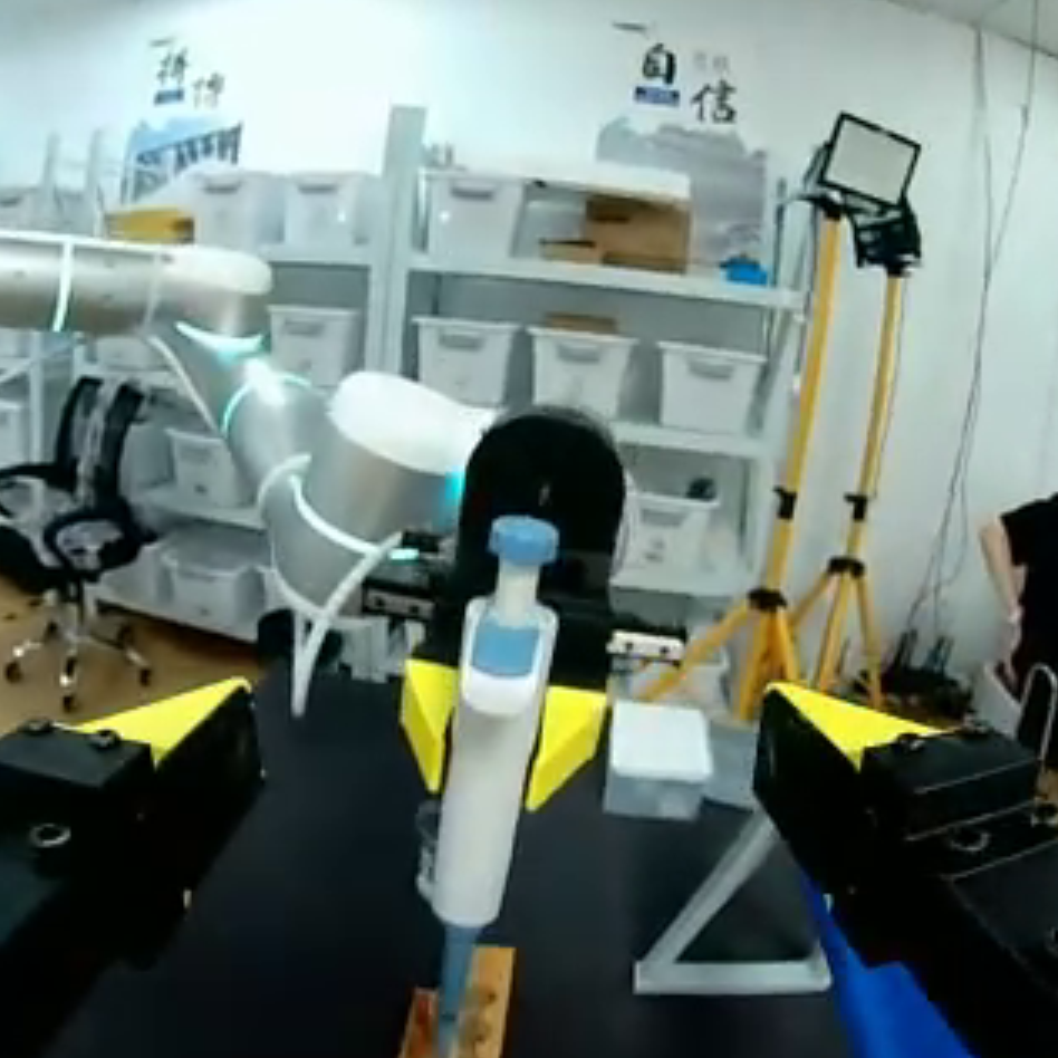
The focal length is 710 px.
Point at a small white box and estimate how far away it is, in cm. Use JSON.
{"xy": [467, 356], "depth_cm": 195.6}
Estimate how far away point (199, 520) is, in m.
2.521
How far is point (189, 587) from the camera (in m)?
2.168
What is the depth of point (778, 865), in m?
0.570
